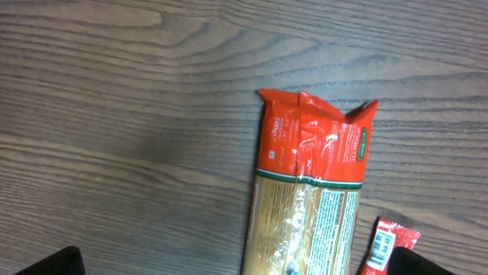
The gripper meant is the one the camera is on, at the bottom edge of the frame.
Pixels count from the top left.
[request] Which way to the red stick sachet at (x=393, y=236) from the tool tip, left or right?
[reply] right
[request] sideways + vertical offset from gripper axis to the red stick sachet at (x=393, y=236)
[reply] right 13.7 centimeters and down 9.2 centimeters
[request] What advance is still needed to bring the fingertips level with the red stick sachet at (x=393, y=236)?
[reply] ~12.0 centimeters
